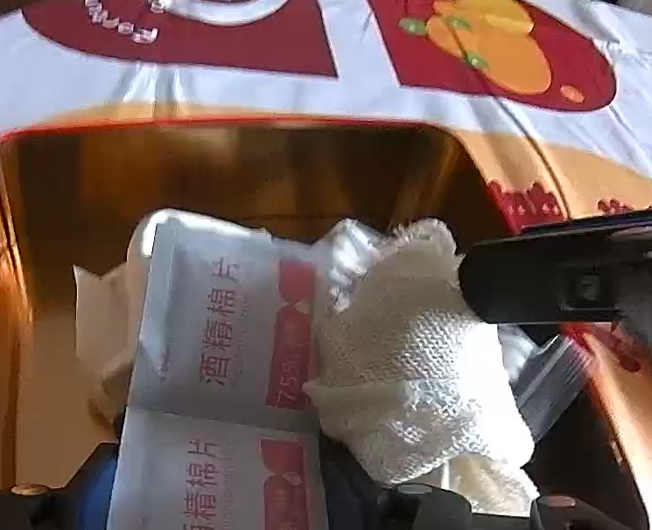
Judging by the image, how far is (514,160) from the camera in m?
0.370

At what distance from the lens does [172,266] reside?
0.552 feet

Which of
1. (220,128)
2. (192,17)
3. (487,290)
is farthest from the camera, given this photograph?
(192,17)

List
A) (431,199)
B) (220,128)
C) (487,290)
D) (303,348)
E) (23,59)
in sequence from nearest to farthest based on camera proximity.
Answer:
(487,290) < (303,348) < (220,128) < (431,199) < (23,59)

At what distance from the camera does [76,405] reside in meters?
0.210

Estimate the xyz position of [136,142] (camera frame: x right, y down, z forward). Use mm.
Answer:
(-68, -45, 230)

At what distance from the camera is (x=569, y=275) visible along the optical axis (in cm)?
12.4

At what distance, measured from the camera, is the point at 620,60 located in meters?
0.526

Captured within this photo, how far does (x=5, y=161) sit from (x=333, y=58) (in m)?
0.247

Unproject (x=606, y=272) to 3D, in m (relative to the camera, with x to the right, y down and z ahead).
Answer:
(0.053, 0.001, 0.114)

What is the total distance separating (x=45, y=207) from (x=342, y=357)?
0.479ft

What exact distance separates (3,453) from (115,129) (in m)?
0.119

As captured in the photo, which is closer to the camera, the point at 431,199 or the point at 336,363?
the point at 336,363

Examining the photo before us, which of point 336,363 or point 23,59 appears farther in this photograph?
point 23,59

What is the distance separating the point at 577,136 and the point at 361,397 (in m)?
0.330

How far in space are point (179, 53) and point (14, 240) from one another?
7.42 inches

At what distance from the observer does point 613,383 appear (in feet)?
0.874

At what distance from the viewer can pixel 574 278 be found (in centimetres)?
12.3

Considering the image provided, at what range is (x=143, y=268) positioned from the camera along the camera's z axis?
0.184 meters

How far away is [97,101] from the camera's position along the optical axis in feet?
1.092

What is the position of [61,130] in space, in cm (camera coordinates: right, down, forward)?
(-9.2, -4.9, 21.6)

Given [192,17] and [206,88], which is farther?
[192,17]

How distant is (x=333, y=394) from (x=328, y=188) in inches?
5.50
